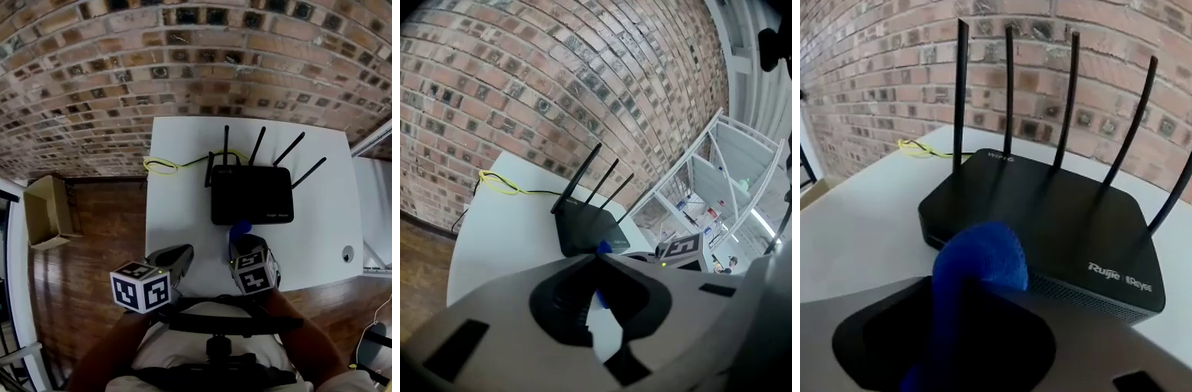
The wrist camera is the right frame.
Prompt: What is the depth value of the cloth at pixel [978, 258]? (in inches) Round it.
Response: 4

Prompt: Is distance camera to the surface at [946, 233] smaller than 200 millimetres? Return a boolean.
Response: true

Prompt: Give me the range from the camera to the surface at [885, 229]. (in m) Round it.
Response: 0.17

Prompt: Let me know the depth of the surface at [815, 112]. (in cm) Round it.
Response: 68

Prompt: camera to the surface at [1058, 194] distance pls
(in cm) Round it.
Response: 20

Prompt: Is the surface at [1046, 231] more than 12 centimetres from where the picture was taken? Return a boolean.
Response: true

